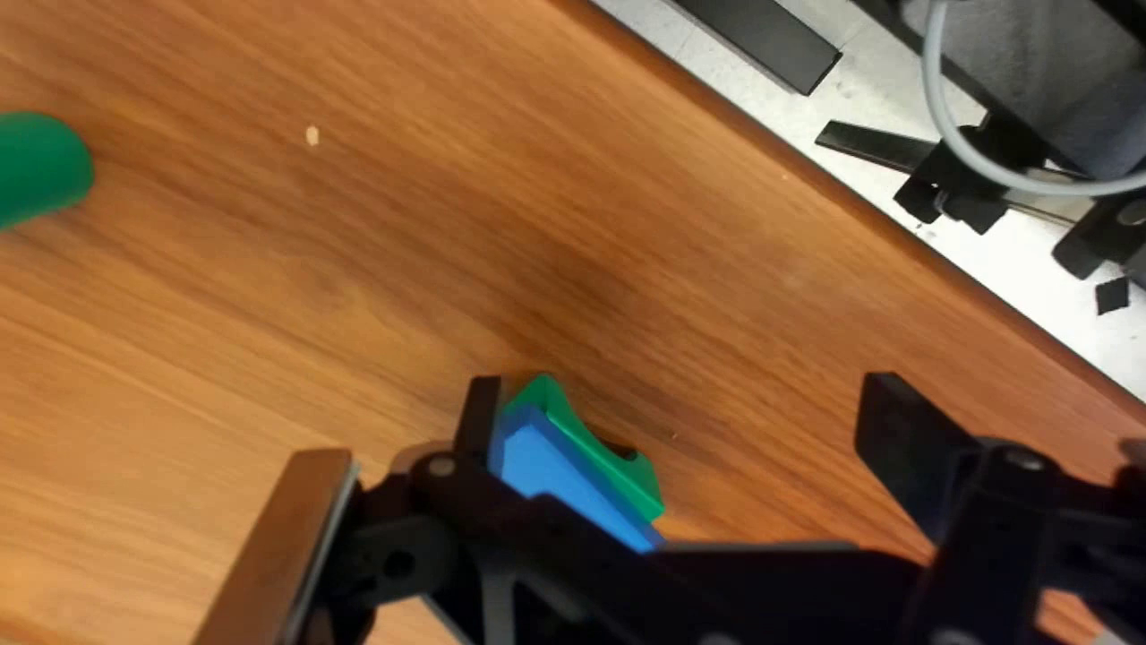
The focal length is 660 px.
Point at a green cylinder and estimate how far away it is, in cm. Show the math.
Pixel: (40, 170)
Endpoints: (47, 115), (47, 213)
Apparent span = 213 - 115 = 98 px
True span ≈ 2.9 cm
Distance from the camera = focal length · true span / apparent span = 660 · 2.9 / 98 = 19.5 cm
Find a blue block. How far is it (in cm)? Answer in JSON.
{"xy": [545, 465], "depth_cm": 20.2}
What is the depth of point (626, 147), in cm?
20.9
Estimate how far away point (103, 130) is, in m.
0.199
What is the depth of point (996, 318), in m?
0.241
